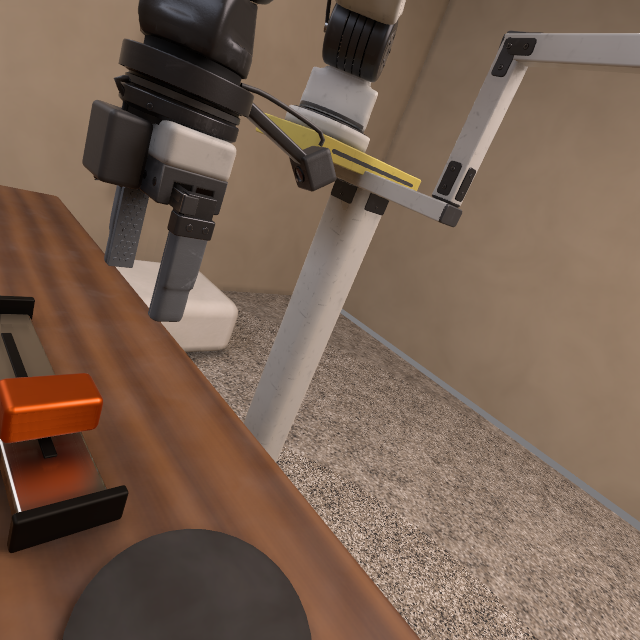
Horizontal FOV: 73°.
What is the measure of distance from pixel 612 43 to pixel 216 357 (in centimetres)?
181.5

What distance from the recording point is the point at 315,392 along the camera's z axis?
6.742 feet

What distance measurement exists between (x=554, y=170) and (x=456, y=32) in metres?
1.188

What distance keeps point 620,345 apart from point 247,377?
6.083ft

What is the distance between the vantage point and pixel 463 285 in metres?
2.731

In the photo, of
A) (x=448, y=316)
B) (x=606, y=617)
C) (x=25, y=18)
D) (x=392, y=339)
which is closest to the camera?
(x=606, y=617)

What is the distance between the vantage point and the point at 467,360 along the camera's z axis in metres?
2.707

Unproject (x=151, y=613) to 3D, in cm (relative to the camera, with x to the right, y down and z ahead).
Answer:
(-8.9, 15.5, 22.7)

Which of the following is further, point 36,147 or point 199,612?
point 36,147

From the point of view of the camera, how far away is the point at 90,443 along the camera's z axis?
12.64 inches

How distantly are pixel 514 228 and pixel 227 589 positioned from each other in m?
2.654

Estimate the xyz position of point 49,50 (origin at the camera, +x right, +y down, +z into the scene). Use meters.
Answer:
(-1.058, -1.054, 1.680)

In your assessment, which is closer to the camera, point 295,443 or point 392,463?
point 295,443

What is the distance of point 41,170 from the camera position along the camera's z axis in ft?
6.094

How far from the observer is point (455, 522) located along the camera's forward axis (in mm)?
1575

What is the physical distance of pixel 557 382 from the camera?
2352mm

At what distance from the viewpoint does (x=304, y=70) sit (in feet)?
7.900

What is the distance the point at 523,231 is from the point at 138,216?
258.9 cm

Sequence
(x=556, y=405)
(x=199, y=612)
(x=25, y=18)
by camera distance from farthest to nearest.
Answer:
(x=556, y=405)
(x=25, y=18)
(x=199, y=612)

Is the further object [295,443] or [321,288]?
[295,443]

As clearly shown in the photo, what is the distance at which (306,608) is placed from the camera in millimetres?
268

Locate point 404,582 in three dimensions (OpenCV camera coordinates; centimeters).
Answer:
(24.5, 76.2, 124.7)

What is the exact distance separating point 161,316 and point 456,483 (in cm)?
183.1
